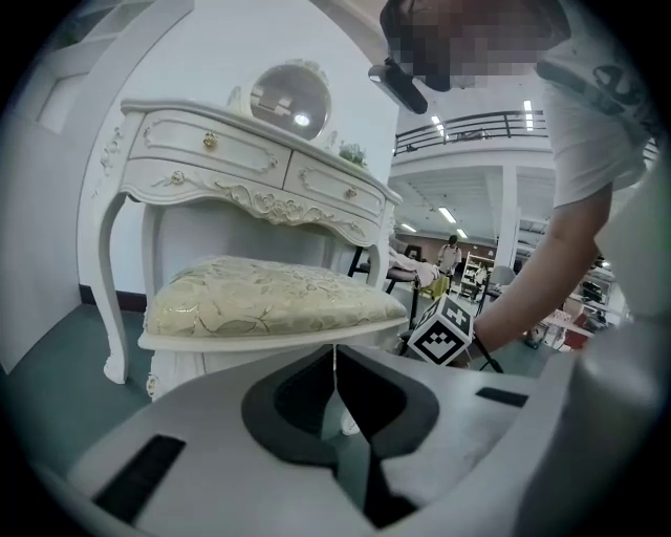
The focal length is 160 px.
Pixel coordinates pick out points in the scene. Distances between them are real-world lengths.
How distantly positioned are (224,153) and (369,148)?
106.4cm

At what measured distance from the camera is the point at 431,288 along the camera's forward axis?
108.04 inches

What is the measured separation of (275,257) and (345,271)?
43.6 cm

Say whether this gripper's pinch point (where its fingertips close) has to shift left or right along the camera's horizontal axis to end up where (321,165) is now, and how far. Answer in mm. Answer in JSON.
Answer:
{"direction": "left", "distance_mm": 47}

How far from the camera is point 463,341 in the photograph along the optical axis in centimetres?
18.2

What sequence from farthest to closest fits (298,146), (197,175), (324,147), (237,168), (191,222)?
(324,147) > (191,222) > (298,146) > (237,168) > (197,175)

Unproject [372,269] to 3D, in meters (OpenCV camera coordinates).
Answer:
(0.162, 0.001, 0.665)

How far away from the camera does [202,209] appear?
0.567 metres

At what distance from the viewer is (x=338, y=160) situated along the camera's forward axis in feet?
1.378

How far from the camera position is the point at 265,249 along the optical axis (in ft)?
2.580

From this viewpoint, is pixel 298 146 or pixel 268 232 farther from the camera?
pixel 268 232

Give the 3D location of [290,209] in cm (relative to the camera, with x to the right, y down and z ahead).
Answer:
(-11.6, -15.9, 40.1)

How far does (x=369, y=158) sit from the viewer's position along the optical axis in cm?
100.6

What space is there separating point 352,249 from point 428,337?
30.65 inches

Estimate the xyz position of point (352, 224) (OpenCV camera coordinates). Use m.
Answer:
(0.059, -0.143, 0.503)

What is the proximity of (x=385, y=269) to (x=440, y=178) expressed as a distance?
325.0cm

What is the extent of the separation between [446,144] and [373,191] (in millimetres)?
3269

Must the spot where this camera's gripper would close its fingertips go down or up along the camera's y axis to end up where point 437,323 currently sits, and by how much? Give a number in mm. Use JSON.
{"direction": "down", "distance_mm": 27}

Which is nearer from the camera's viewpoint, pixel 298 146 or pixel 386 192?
pixel 298 146

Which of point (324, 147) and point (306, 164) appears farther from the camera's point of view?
point (324, 147)

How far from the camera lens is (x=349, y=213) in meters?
0.493

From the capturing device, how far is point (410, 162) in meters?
2.642

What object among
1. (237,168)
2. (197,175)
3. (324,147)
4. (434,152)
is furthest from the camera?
(434,152)

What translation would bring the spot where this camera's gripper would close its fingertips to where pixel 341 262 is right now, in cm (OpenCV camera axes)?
(3.2, -9.0, 85.3)

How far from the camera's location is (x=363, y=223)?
1.723 feet

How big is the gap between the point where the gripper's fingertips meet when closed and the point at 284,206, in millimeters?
380

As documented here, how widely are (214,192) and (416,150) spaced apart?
362.3cm
